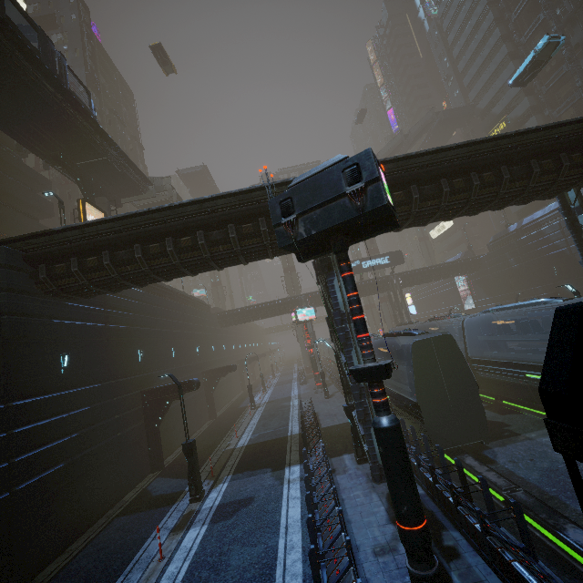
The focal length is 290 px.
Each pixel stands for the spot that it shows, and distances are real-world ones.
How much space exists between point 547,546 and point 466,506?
267cm

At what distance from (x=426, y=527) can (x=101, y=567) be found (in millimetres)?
10874

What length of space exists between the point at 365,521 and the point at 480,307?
4501 centimetres

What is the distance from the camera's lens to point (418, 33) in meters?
70.0

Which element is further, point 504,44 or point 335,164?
point 504,44

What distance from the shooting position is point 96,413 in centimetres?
1433

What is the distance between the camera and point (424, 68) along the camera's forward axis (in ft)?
233

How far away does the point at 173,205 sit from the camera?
11.4 metres

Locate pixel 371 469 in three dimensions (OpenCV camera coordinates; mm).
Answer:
(3040, 6792, 11117)

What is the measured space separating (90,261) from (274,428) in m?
16.3

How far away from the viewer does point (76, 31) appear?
40.9 m

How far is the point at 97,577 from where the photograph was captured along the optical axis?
363 inches

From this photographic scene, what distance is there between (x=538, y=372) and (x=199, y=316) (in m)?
30.3

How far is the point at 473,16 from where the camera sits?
152ft

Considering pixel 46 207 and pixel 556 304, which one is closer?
pixel 46 207

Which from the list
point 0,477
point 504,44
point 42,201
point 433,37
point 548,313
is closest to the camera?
point 0,477

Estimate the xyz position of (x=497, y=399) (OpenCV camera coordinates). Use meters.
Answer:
(13.92, 7.28, 19.67)

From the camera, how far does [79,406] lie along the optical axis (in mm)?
13492

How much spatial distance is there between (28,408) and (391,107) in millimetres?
91052

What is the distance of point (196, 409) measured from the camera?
90.2 ft

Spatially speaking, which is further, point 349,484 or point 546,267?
point 546,267

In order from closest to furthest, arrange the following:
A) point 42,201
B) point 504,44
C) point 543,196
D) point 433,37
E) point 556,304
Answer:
point 543,196 < point 42,201 < point 556,304 < point 504,44 < point 433,37

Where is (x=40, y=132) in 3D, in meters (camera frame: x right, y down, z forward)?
(-17.02, -10.78, 19.77)
